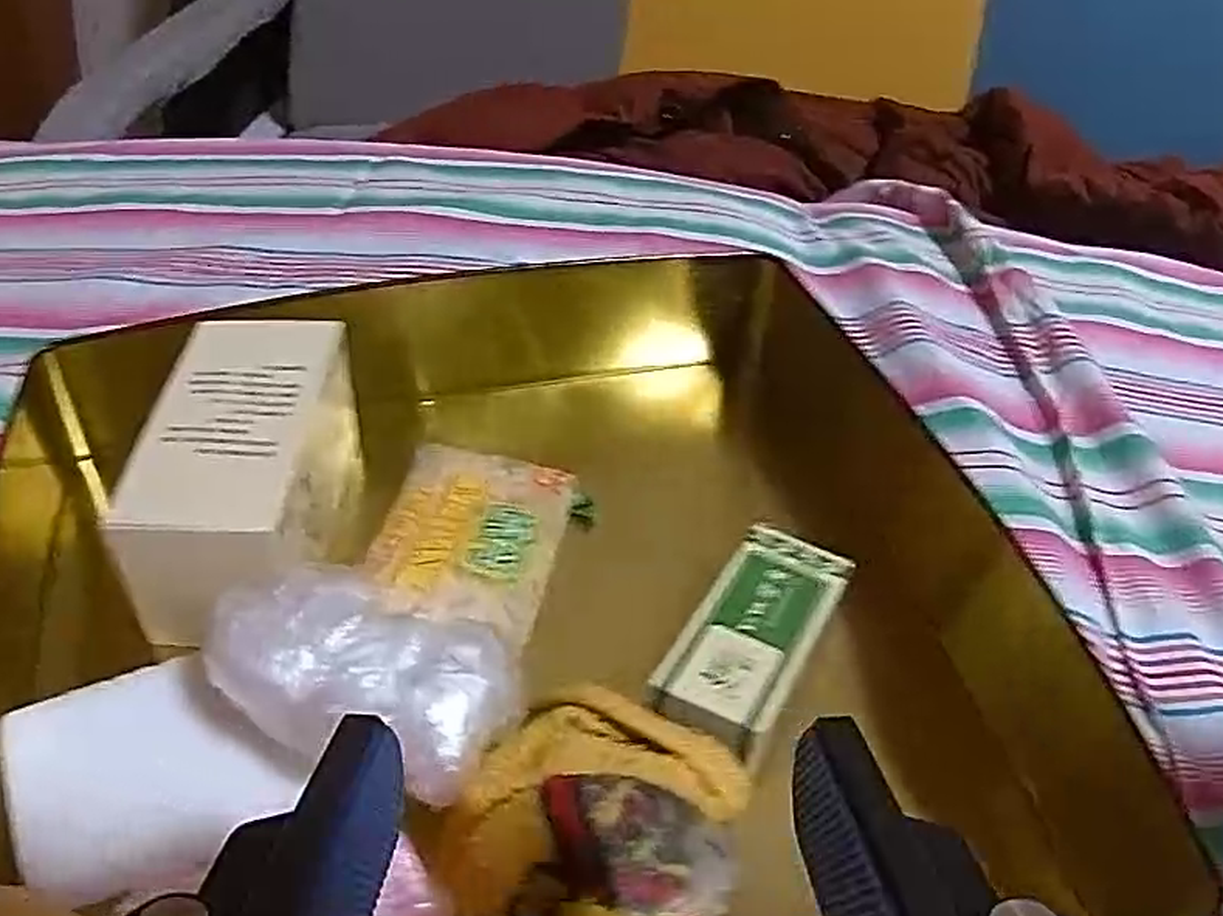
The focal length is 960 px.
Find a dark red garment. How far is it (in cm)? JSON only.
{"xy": [927, 143], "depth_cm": 79.5}
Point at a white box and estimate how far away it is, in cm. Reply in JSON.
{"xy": [239, 454], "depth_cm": 24.9}
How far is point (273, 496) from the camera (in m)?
0.239
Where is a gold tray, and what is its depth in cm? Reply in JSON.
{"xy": [1019, 639], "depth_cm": 23.8}
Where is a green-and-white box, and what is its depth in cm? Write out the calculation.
Location: (751, 630)
Edges: (695, 613), (803, 668)
Span in pixels = sqrt((803 - 695)^2 + (668 - 613)^2) = 121 px
Actual span ≈ 3.1 cm
Depth = focal length * actual span / span in pixels = 960 * 3.1 / 121 = 24.6 cm
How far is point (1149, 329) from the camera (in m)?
0.452
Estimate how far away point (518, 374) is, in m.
0.354
